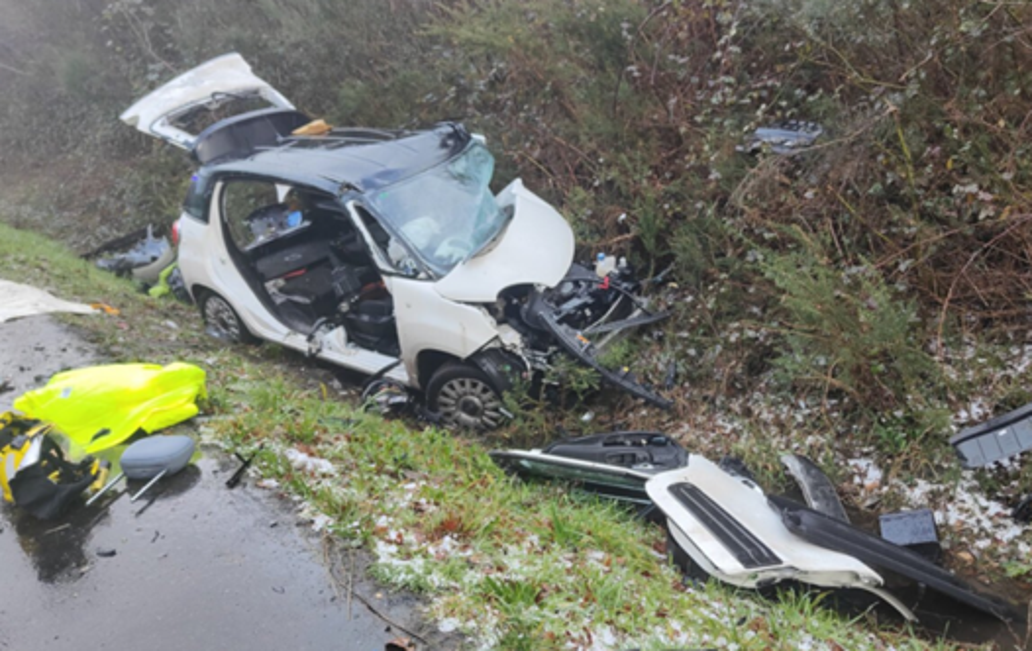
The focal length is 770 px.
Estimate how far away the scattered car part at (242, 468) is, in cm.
429.3
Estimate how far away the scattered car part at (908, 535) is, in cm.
389.8
